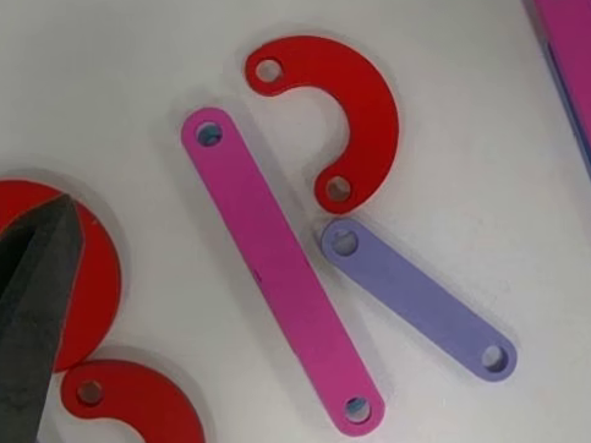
How much distance separates the camera from pixel <159, 355>?
A) 15.5 centimeters
B) 29.1 centimeters
=> B)
Range to pixel <179, 280>?
A) 59.6 centimeters
B) 121.5 centimeters
C) 247.6 centimeters
D) 29.3 centimeters
=> D)
How far is pixel <179, 280> to pixel <200, 203>?
A) 1.8 centimeters
B) 2.9 centimeters
=> B)
How far does the camera sit from pixel <465, 99>?
A) 15.9 centimeters
B) 4.4 centimeters
C) 30.2 centimeters
D) 8.3 centimeters
=> C)
Between pixel <514, 69> and pixel <159, 355>, what's the distance?
A) 17.3 centimeters
B) 10.4 centimeters
=> A)
What's the z-distance of pixel <438, 409> from the camera?
A) 29.4 centimeters
B) 18.2 centimeters
=> A)
Give me the range from the camera to pixel <514, 69>.
A) 8.1 centimeters
B) 15.6 centimeters
C) 30.3 centimeters
D) 58.7 centimeters
=> C)
